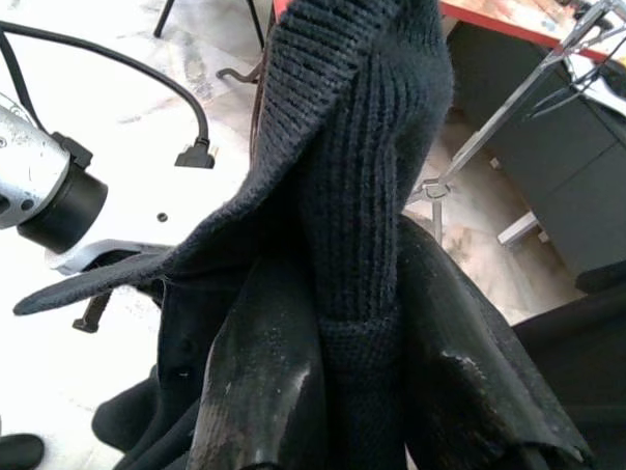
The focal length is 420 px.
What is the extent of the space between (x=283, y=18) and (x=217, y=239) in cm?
3.9

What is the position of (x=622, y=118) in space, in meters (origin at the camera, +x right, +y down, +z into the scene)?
(0.805, -0.302, 1.072)

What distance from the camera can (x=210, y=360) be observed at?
6.1 cm

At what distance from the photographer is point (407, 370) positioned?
0.208ft

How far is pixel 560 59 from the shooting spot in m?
0.87

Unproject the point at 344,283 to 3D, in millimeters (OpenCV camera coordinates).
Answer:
(5, 7, 63)

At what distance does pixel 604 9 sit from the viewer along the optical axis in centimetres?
81.8

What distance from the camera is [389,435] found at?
67 mm

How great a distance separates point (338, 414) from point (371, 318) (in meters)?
0.02

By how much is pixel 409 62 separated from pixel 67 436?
942mm

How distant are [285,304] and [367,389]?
18mm

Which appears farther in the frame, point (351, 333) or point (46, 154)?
point (46, 154)

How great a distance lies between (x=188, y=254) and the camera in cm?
8.1

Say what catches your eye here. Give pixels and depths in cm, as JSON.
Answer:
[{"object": "black knit", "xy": [365, 188], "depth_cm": 5.9}]

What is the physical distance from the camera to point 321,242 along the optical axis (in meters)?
0.06

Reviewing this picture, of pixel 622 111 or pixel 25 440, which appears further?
pixel 622 111

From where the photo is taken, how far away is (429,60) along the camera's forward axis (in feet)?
0.21

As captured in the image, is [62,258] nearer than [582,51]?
Yes
